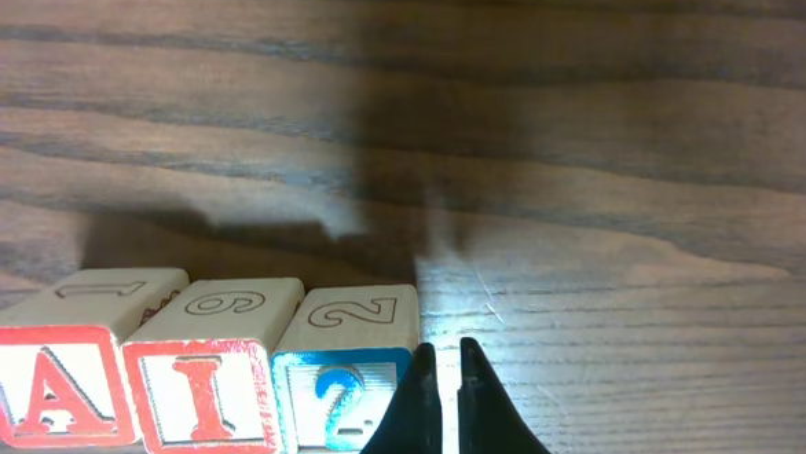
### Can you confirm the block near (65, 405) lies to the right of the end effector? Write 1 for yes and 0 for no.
0

